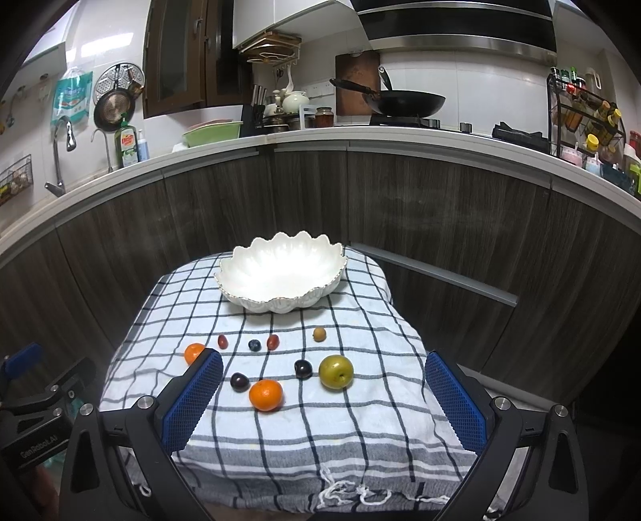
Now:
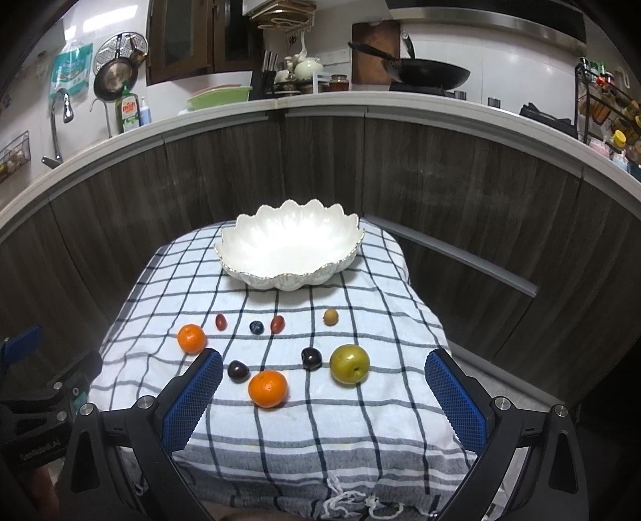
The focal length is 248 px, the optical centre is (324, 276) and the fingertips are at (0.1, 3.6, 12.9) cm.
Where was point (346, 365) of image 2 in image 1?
[332, 372]
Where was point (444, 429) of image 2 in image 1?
[424, 425]
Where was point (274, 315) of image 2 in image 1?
[270, 334]
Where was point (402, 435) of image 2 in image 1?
[385, 430]
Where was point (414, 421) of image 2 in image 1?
[395, 418]
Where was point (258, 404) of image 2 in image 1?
[257, 408]
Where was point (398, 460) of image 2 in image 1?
[382, 452]
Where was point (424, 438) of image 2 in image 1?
[405, 433]
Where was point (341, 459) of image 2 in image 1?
[332, 452]
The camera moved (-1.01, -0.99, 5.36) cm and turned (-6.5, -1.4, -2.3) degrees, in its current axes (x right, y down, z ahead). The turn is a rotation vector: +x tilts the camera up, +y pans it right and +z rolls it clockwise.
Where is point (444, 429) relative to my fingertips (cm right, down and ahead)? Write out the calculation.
In image 1: (424, 425)
Lens distortion: too large to triangulate
Depth ≈ 21.1 cm
Right of the camera ≈ 13.2 cm
Down from the camera ≈ 16.9 cm
Offset = (right, down, depth) - fingertips = (13.2, 16.9, 21.1) - (0.1, 3.6, 12.9) = (13.1, 13.3, 8.2) cm
Between the fingers? no
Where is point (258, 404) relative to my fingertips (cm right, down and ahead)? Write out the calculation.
In image 1: (257, 408)
Lens distortion: too large to triangulate
Depth ≈ 24.5 cm
Right of the camera ≈ -7.4 cm
Down from the camera ≈ 14.4 cm
Offset = (right, down, depth) - fingertips = (-7.4, 14.4, 24.5) - (0.1, 3.6, 12.9) = (-7.5, 10.8, 11.6) cm
Between the fingers? no
